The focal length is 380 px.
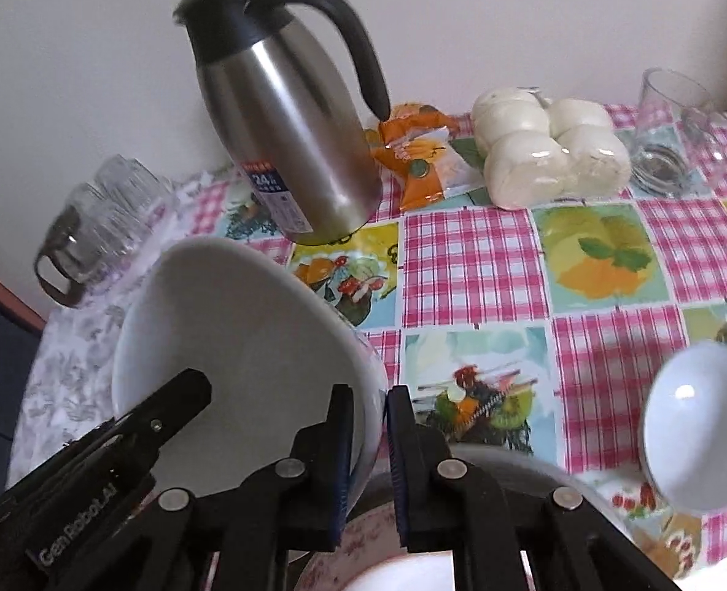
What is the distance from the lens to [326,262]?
374mm

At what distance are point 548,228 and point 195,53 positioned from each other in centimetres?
34.1

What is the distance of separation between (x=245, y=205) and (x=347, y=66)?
0.732 feet

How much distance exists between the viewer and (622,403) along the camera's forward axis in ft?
0.733

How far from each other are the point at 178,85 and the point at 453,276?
0.456 m

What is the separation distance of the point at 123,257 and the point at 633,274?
627 millimetres

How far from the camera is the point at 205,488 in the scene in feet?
0.436

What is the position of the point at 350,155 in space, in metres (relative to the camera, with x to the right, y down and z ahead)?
(-0.012, -0.128, 0.330)

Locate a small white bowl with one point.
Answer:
(704, 427)

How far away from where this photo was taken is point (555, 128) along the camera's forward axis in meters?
0.295

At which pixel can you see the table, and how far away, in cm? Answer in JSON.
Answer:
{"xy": [603, 244], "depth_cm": 28.9}

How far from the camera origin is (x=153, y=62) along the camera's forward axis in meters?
0.394

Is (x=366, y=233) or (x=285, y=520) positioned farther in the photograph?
(x=366, y=233)

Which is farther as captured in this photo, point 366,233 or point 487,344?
point 366,233

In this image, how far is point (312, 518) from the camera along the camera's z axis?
6.6 centimetres

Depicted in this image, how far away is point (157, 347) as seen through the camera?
138 millimetres

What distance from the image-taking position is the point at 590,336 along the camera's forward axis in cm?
25.7

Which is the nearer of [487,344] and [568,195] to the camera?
[487,344]

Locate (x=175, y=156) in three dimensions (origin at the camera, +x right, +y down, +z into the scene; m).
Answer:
(-0.308, -0.227, 0.535)
